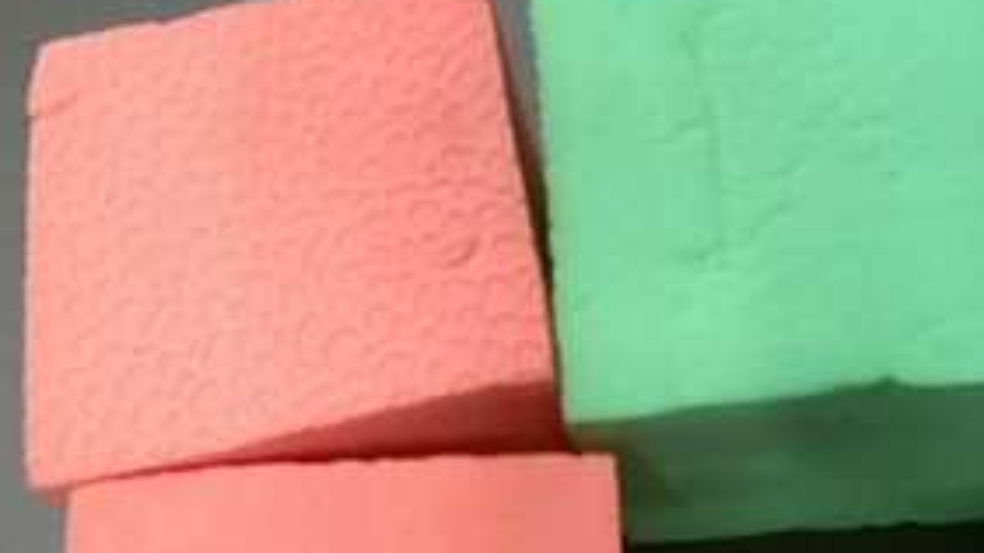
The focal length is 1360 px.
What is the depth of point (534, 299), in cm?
14.6
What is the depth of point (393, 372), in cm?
14.6
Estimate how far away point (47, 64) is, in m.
0.17
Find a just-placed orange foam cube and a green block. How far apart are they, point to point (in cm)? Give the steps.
Just-placed orange foam cube: at (281, 225), depth ≈ 15.6 cm
Green block: at (849, 299), depth ≈ 14.3 cm
Offset in the image plane ≈ 6.2 cm
Depth offset = 15.6 − 14.3 = 1.3 cm
Total distance = √(offset in the image plane² + depth offset²) = √(6.2² + 1.3²) = 6.3 cm
